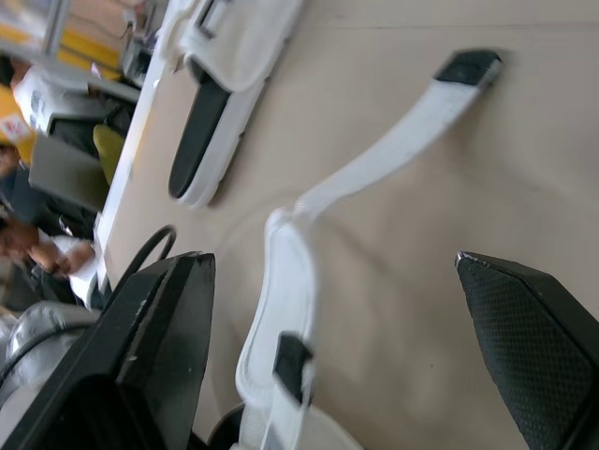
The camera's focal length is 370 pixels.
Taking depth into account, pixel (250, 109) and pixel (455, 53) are 180 mm apart.
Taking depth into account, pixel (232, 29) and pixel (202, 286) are 243 mm apart.
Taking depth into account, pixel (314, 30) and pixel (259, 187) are 125 mm apart.
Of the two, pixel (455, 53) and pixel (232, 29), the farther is pixel (232, 29).
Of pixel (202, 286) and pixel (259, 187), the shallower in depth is pixel (202, 286).
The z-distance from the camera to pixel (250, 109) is 307 mm.
